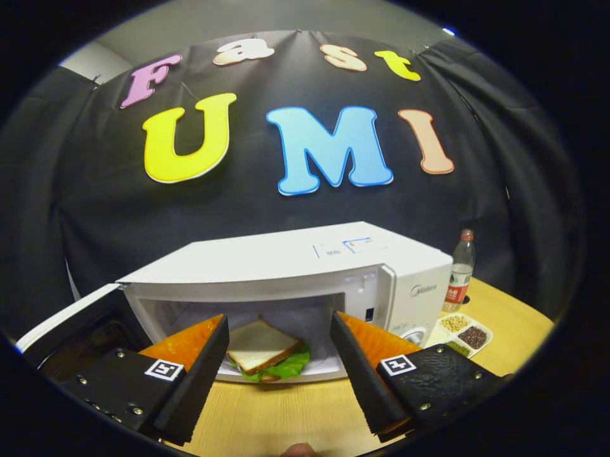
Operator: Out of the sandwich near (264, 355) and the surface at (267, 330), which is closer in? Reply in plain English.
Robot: Looks like the sandwich near (264, 355).
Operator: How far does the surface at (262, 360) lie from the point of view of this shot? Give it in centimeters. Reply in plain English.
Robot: 22.8 cm.
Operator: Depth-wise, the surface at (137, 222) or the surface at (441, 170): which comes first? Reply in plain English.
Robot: The surface at (137, 222), it seems.
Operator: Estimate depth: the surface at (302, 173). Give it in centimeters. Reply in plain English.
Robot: About 52.8 cm from the camera.
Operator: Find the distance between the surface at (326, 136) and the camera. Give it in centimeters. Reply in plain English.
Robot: It's 53.3 cm away.
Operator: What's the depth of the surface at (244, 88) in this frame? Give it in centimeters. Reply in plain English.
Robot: Close to 48.6 cm.
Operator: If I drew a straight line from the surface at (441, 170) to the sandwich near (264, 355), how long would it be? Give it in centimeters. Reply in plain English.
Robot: It's about 78.3 cm.
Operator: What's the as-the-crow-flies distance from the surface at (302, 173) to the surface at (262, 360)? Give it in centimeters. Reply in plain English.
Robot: Just about 48.6 cm.
